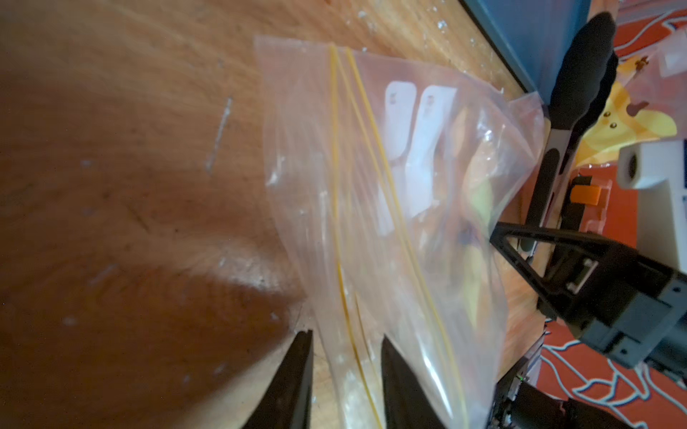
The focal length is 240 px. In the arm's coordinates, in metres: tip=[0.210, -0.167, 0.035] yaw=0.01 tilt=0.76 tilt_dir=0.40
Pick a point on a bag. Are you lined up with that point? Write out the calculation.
Bag: at (402, 152)
Going straight down, the gripper lands at: (322, 321)
Gap right in the picture ~ 0.046 m
Gap up in the picture ~ 0.070 m
Picture right, in the arm's axes = (cos(yaw), sin(yaw)) = (cos(0.01), sin(0.01)) = (1.000, 0.010)
Picture up, in the arm's axes = (-sin(yaw), cos(yaw)) = (-0.010, 1.000)
Move = gap right * picture right + gap up * picture up = 0.046 * (1.000, 0.010) + 0.070 * (-0.010, 1.000) = (0.045, 0.070) m
Target = tip + move = (0.210, -0.167) + (0.045, 0.070) = (0.255, -0.097) m
Distance to move = sqrt(0.045**2 + 0.070**2) = 0.083 m
Lined up (within 0.02 m)? 0.083 >= 0.02, so no
